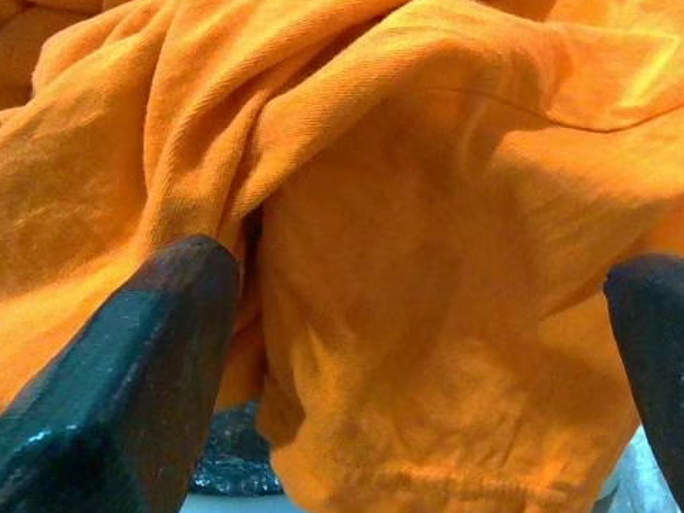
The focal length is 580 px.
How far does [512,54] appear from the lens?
113mm

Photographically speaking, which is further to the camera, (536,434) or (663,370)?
(536,434)

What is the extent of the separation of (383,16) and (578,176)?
0.054 m

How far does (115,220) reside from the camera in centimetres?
13.0

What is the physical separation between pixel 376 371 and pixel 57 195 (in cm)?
8.4

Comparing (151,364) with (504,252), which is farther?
(504,252)

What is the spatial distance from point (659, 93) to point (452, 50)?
0.215 ft

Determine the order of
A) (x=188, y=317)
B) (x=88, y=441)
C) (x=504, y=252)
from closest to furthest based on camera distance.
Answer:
(x=88, y=441), (x=188, y=317), (x=504, y=252)

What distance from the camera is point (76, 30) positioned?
15.3 centimetres

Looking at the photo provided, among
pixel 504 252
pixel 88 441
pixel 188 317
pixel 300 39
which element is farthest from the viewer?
pixel 504 252

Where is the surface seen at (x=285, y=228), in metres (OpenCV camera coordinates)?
(-0.012, -0.006, 0.129)

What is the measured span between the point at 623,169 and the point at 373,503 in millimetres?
107

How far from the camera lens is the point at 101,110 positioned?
0.126m

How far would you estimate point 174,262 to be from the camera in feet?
0.289

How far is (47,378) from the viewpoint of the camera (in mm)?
66

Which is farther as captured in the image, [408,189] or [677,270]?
[408,189]

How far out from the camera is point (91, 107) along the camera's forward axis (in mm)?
126

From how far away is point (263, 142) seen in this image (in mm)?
108

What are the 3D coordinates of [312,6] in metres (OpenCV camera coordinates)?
(-0.006, -0.049, 0.113)

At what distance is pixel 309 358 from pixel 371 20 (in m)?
0.080

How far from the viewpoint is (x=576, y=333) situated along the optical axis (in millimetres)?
138

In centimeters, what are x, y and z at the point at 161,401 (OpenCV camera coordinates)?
(-2.2, 1.8, 7.1)

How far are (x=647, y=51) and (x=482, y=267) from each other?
0.250 ft
